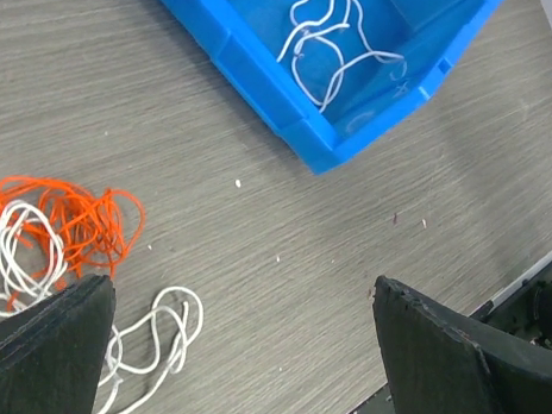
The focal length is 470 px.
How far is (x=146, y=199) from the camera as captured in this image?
0.300 metres

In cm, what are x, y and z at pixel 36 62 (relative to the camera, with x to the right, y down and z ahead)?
(-14.8, -8.9, 28.3)

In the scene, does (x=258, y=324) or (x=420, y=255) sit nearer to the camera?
(x=258, y=324)

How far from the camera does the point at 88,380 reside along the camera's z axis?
121 mm

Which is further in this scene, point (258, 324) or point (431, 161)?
point (431, 161)

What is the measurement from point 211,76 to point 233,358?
7.91 inches

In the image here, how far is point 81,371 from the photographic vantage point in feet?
0.380

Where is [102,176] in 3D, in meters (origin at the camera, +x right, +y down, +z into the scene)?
(-0.109, -0.019, 0.289)

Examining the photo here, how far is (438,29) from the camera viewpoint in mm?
388

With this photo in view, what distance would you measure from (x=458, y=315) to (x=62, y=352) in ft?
0.303

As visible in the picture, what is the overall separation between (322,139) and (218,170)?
0.076 metres

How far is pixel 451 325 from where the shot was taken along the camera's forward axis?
3.99 inches

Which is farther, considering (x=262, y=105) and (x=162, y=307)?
(x=262, y=105)

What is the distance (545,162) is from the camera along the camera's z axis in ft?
1.798

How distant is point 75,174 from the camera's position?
281 millimetres

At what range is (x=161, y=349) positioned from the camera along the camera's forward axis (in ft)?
0.932

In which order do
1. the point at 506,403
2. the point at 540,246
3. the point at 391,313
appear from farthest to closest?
the point at 540,246
the point at 391,313
the point at 506,403

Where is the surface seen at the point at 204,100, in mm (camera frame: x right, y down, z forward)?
(-52, -76, 338)

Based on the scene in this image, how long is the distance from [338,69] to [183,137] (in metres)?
0.158

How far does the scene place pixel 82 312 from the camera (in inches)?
4.62

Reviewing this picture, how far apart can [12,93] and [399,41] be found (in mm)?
340

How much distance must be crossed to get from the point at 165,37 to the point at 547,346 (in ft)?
1.440

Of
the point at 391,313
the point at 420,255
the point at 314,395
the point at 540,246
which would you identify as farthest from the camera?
the point at 540,246
